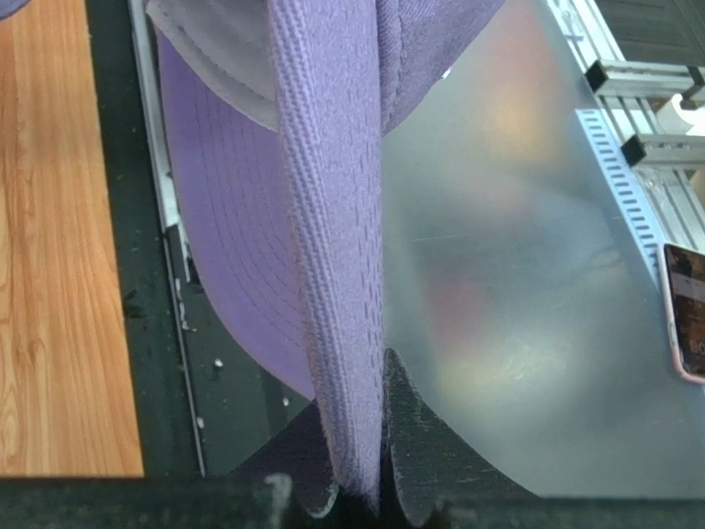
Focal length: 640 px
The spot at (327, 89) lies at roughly 71 millimeters from the camera.
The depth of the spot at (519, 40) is 763 millimeters.
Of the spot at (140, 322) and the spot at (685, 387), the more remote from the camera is the spot at (685, 387).
